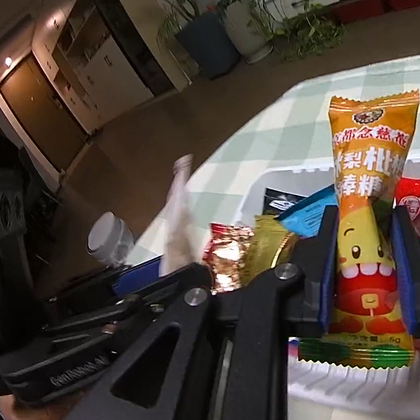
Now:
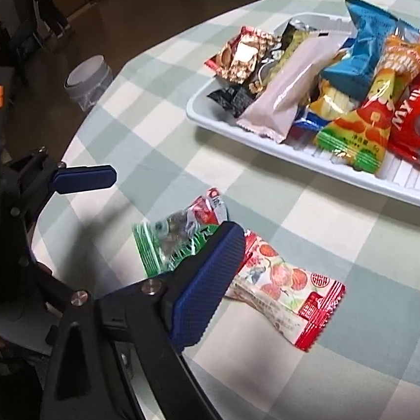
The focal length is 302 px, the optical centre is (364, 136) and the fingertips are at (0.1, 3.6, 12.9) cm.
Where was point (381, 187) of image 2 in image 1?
[405, 416]
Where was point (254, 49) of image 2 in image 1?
[234, 246]
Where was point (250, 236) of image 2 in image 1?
out of view
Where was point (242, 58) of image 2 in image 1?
[228, 256]
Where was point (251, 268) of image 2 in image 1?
out of view
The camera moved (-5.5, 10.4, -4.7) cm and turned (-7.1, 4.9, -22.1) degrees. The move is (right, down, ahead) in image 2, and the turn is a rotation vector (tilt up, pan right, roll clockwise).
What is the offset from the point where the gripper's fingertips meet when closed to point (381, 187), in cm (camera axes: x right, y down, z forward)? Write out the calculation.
Match in image 1: (405, 416)
Lens distortion: too large to triangulate
Depth by eye ≈ 17.6 cm
Right of the camera = (x - centre x) · depth / focal length = (381 - 364) · 17.6 / 302 = 1.0 cm
Down from the camera = (y - centre y) · depth / focal length = (187 - 136) · 17.6 / 302 = 3.0 cm
From the fingertips = (right, down, depth) - fingertips = (1.0, 3.0, 17.6) - (0.1, 3.6, 12.9) = (0.9, -0.6, 4.7) cm
Between the fingers? no
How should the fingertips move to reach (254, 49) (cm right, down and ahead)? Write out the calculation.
Match in image 1: (234, 246)
Lens distortion: too large to triangulate
Depth by eye ≈ 28.0 cm
Right of the camera ≈ -11.1 cm
Down from the camera ≈ -8.7 cm
From the fingertips = (right, down, depth) - fingertips = (-11.1, -8.7, 28.0) - (0.1, 3.6, 12.9) = (-11.2, -12.3, 15.1) cm
Between the fingers? no
